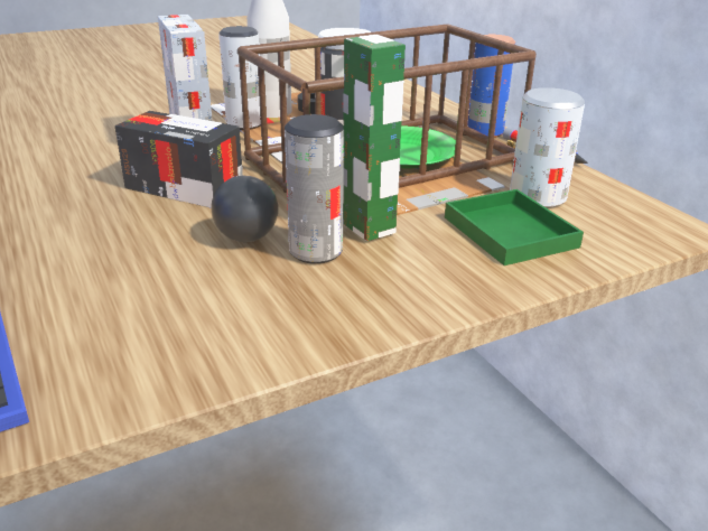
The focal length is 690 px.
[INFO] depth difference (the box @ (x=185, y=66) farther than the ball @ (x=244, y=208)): 15.3 cm
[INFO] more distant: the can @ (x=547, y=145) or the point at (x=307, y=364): The can @ (x=547, y=145)
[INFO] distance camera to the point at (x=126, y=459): 47.8 cm
